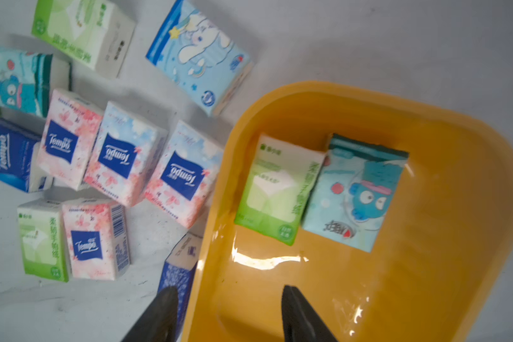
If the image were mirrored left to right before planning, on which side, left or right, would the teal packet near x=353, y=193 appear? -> Left
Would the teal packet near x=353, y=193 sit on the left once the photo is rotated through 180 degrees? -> Yes
